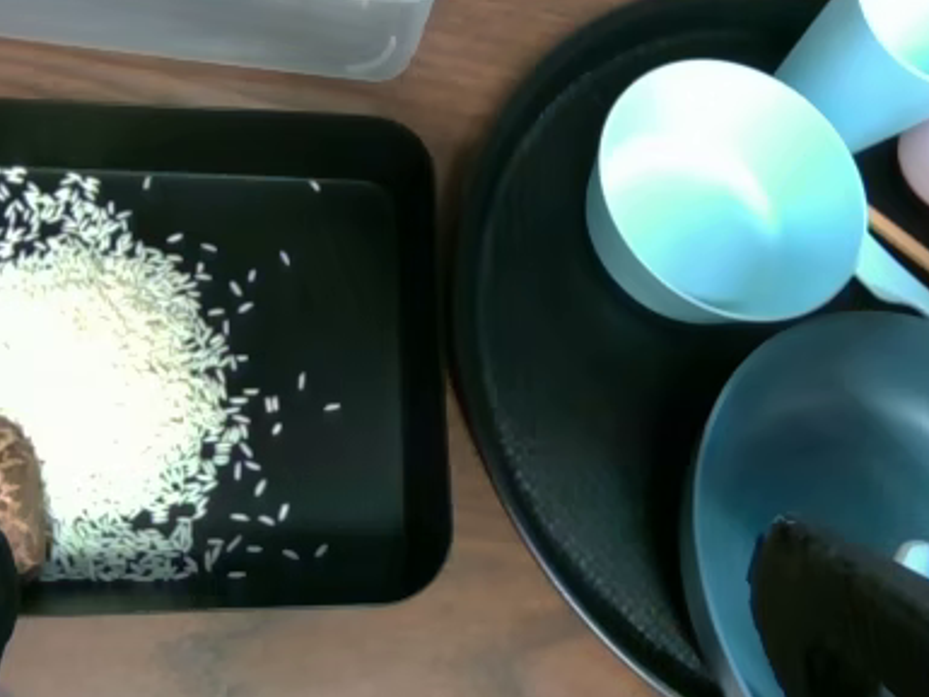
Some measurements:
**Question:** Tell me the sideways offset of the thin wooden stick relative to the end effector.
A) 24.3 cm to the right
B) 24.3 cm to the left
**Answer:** A

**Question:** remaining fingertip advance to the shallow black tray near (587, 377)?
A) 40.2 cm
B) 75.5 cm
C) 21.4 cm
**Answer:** C

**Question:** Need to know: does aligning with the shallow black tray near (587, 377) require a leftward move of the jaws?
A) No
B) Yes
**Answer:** A

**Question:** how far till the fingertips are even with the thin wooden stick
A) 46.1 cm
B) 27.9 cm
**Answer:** B

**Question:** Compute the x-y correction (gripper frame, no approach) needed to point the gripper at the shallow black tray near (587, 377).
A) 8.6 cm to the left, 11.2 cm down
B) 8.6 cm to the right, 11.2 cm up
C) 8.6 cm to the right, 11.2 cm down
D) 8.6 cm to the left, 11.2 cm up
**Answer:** C

